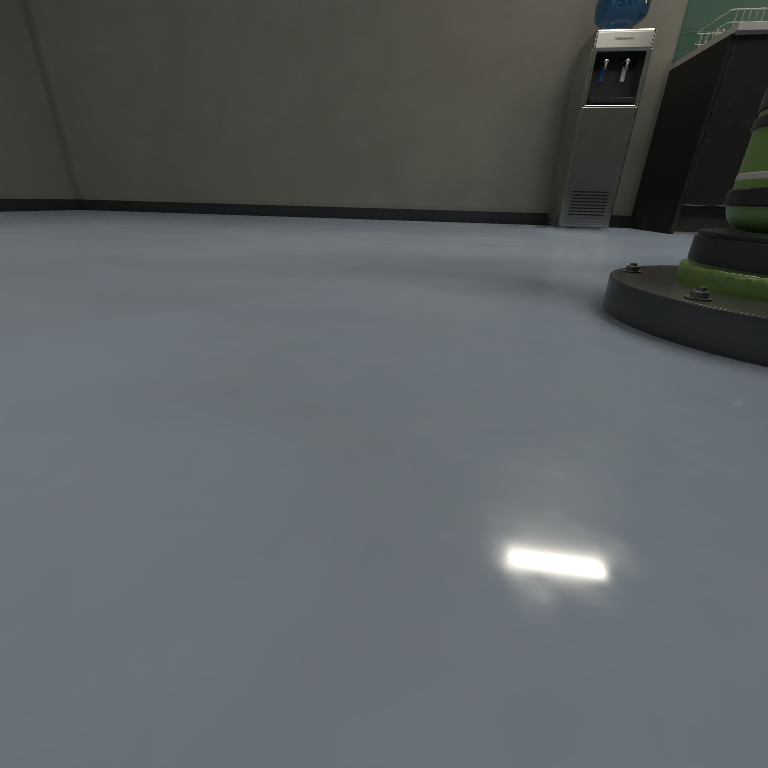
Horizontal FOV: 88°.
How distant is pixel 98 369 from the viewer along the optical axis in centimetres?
33.2

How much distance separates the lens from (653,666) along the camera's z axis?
0.420 ft

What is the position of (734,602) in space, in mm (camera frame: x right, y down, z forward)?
(133, 83, 149)

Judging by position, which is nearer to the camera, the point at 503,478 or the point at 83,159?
the point at 503,478

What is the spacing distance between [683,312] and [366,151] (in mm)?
2870

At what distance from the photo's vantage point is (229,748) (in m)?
0.11

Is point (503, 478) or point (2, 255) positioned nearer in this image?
point (503, 478)

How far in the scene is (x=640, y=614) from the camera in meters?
0.14

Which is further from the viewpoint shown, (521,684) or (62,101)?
(62,101)

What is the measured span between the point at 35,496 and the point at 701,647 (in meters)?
0.28

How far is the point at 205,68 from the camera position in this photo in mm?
2722

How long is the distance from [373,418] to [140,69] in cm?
377.7

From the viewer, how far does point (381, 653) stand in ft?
0.42

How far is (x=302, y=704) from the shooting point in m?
0.12

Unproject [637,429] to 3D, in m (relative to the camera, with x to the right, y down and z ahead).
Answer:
(0.169, 0.030, 0.264)

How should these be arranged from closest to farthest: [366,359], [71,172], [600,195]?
1. [366,359]
2. [600,195]
3. [71,172]

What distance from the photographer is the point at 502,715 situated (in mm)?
115

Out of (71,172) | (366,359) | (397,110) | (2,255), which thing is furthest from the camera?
(71,172)

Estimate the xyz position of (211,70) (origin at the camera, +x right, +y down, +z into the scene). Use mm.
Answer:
(-1189, -2161, 2721)

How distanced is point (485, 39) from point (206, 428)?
3.16 m

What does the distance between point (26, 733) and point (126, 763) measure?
0.103 feet

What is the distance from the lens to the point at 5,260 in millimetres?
832

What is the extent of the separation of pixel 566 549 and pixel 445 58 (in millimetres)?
3178
